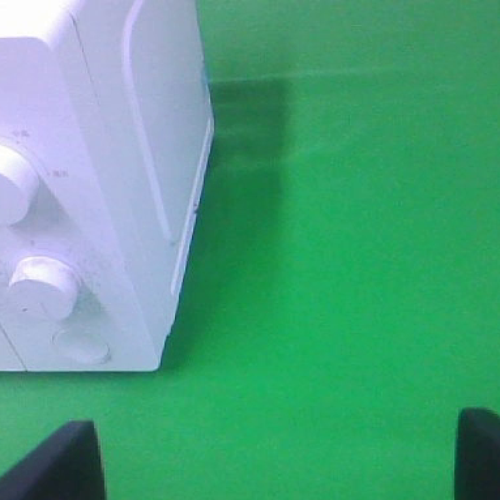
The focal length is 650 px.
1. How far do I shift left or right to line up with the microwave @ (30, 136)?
left by 105 mm
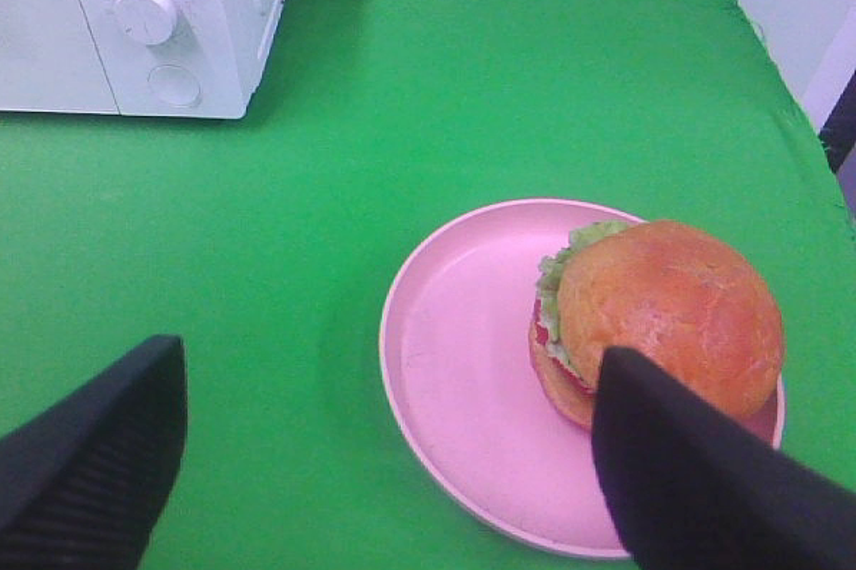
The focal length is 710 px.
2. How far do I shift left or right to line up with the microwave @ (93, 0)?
left by 188 mm
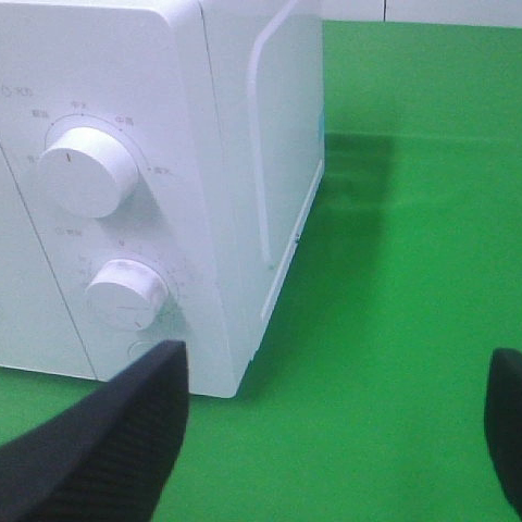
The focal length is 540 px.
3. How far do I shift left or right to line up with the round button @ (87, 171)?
left by 105 mm
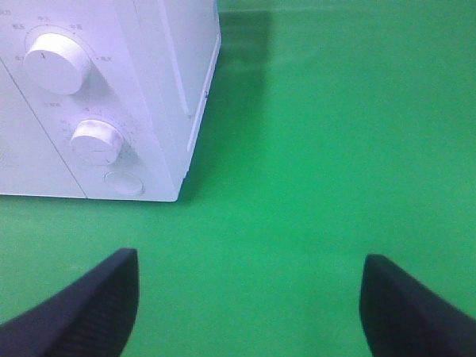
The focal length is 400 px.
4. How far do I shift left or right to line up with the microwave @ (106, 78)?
left by 100 mm
